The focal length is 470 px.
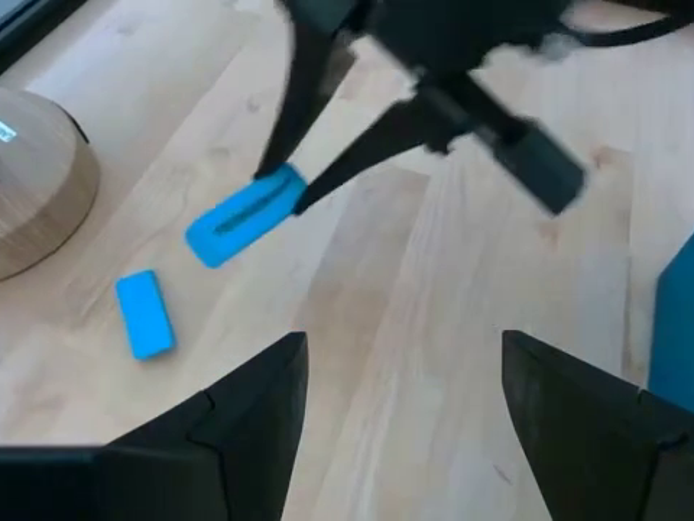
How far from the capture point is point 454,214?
316 millimetres

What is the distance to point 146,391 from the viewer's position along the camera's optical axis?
252 millimetres

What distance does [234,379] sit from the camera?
0.08 meters

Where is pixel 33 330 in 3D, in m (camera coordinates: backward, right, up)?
(-0.268, -0.178, -0.040)

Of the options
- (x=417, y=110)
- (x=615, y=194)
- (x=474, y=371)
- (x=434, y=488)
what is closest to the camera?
(x=417, y=110)

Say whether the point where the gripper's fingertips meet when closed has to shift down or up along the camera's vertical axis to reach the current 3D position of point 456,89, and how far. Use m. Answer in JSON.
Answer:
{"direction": "up", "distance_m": 0.085}

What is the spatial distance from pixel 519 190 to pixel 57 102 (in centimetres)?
35.4

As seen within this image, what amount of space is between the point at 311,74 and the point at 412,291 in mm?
147

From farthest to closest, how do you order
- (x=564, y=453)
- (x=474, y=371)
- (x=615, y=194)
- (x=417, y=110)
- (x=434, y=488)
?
1. (x=615, y=194)
2. (x=474, y=371)
3. (x=434, y=488)
4. (x=417, y=110)
5. (x=564, y=453)

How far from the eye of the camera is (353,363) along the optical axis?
0.858ft

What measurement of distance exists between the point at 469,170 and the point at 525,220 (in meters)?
0.06

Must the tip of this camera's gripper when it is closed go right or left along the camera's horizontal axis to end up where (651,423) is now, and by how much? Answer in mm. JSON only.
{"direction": "right", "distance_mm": 29}

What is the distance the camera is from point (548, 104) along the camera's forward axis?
374mm

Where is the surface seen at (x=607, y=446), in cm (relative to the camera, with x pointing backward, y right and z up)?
(-6.6, 3.8, -2.7)

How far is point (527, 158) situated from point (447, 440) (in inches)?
5.92

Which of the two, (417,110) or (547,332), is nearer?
(417,110)

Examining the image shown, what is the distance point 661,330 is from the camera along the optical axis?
10.28 inches

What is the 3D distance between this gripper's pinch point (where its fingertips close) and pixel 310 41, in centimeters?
12.4

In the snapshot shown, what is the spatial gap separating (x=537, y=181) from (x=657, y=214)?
0.685 ft

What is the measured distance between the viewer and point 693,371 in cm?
21.3

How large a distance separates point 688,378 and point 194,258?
275 mm

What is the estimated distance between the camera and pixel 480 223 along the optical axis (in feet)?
1.02

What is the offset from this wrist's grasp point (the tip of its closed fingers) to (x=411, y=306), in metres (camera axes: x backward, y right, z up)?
(-0.171, 0.026, -0.007)

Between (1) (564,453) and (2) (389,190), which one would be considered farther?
(2) (389,190)

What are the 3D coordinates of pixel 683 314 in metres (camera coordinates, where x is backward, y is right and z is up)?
(-0.241, 0.178, -0.029)

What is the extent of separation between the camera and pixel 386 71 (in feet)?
1.28

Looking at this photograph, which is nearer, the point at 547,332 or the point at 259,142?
the point at 547,332
